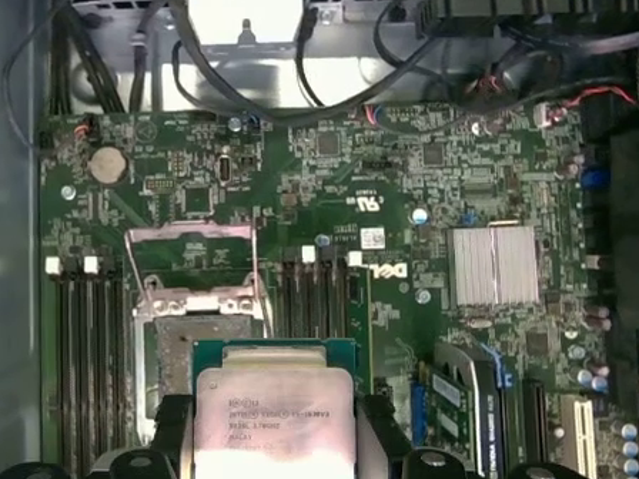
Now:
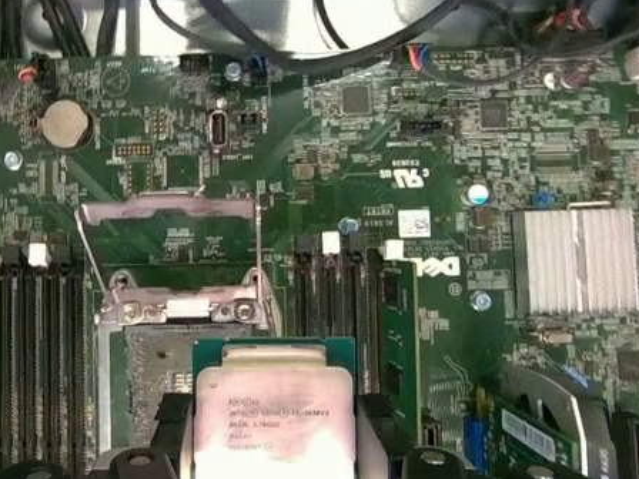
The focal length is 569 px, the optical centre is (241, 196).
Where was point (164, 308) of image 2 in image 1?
[185, 303]
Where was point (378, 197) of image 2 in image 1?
[345, 218]
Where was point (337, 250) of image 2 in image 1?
[313, 259]
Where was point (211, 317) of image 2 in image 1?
[220, 310]
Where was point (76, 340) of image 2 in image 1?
[118, 328]
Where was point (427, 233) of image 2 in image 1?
[382, 245]
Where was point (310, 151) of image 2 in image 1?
[293, 184]
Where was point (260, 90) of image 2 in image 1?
[255, 137]
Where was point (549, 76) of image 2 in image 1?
[475, 125]
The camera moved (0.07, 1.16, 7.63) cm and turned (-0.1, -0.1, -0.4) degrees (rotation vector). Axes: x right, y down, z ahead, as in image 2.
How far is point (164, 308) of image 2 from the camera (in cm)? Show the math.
In image 1: (185, 303)
Lens distortion: small
With the camera's turn undone = (185, 303) rotated by (0.1, 0.1, 0.4) degrees = (185, 302)
Parallax in x = 185 - 164 = 21 px
Pixels from centre = 185 - 241 = -56 px
Depth = (focal length * move right - pixels from centre * move ahead) / parallax = (569 * 0.07 - (-56) * 7.63) / 21 = (39.83 - (-427.28)) / 21 = 467.11 / 21 = 22.2 cm
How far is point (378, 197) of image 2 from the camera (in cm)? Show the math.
In image 1: (345, 218)
Lens distortion: small
With the camera's turn undone = (345, 218) rotated by (0.1, 0.1, 0.4) degrees = (346, 218)
Parallax in x = 346 - 378 = -32 px
Pixels from centre = 346 - 241 = 105 px
Depth = (focal length * move right - pixels from centre * move ahead) / parallax = (569 * 0.07 - 105 * 7.63) / (-32) = (39.83 - 801.15) / (-32) = -761.32 / (-32) = 23.8 cm
